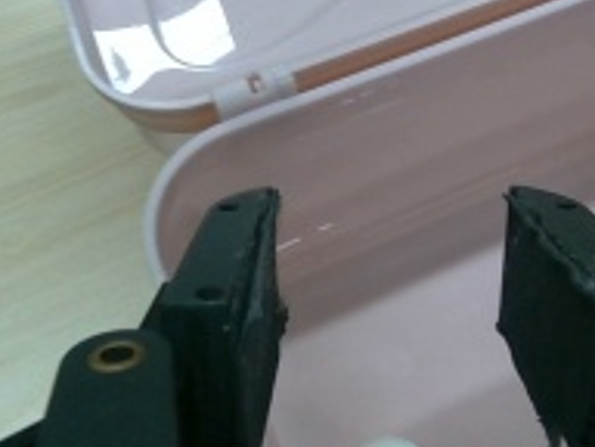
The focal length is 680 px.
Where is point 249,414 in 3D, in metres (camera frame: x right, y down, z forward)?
(-0.005, 0.022, 0.079)

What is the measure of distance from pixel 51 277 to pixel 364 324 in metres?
0.127

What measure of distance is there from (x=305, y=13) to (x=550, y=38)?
0.244 feet

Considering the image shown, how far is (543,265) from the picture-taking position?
0.085 metres

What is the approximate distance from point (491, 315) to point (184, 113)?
0.159 meters

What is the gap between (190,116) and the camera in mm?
165

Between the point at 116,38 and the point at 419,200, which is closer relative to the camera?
the point at 116,38

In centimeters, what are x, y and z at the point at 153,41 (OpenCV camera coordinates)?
(-4.1, -5.2, 19.4)

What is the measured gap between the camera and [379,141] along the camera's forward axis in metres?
0.192

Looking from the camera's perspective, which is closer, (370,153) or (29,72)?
(370,153)

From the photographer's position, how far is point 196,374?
0.245 ft

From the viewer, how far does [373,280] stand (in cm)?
27.2

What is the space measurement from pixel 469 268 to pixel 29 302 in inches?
6.95

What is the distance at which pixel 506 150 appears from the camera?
238mm

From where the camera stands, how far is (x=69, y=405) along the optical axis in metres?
0.063

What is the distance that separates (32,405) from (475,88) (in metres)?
0.197

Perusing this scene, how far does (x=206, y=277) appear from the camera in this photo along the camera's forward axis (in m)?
0.079

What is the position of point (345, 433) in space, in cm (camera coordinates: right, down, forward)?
(1.8, 7.8, 25.3)

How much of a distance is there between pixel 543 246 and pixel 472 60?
0.319 ft

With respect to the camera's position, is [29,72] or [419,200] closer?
[419,200]

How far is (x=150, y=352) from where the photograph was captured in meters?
0.069

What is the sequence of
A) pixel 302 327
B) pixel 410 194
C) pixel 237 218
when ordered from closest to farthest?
pixel 237 218 → pixel 410 194 → pixel 302 327

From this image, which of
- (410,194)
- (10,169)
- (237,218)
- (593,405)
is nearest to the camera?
(593,405)
